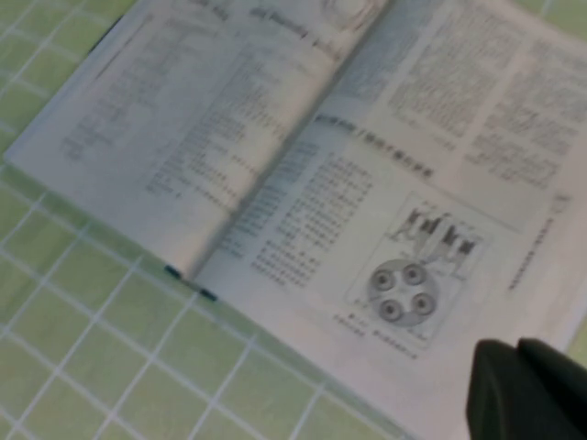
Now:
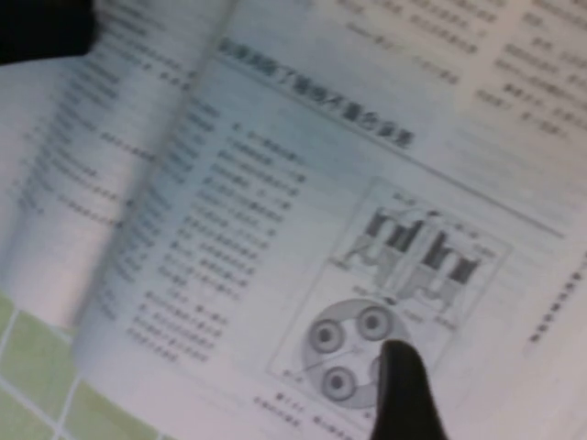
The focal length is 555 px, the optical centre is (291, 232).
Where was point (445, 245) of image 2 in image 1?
[454, 232]
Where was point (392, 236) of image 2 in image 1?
[423, 224]
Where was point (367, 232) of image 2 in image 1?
[408, 221]
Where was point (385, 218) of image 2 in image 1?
[418, 214]
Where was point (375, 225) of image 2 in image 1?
[413, 217]
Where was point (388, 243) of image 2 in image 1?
[421, 228]
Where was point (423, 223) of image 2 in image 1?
[441, 219]
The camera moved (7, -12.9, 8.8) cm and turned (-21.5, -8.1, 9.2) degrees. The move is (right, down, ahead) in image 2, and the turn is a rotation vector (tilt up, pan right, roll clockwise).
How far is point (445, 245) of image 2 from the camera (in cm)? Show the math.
Same point in image 1: (454, 232)
Lens distortion: small
With the camera's turn undone = (454, 232) rotated by (21.5, 8.1, -9.2) degrees = (542, -31)
Disparity in y = -31 - 245 = -276 px
Pixels from centre = -31 - 232 = -263 px
Depth = (focal length * move down - pixels from centre * move ahead) / disparity = (555 * (-12.9) - (-263) * 8.8) / (-276) = (-7159.5 - (-2314.4)) / (-276) = -4845.1 / (-276) = 17.6 cm
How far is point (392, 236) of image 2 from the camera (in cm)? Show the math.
Same point in image 1: (423, 224)
Lens distortion: small
With the camera's turn undone = (423, 224) rotated by (21.5, 8.1, -9.2) degrees = (505, -33)
Disparity in y = -33 - 236 = -269 px
Pixels from centre = -33 - 232 = -265 px
Depth = (focal length * move down - pixels from centre * move ahead) / disparity = (555 * (-12.9) - (-265) * 8.8) / (-269) = (-7159.5 - (-2332)) / (-269) = -4827.5 / (-269) = 17.9 cm
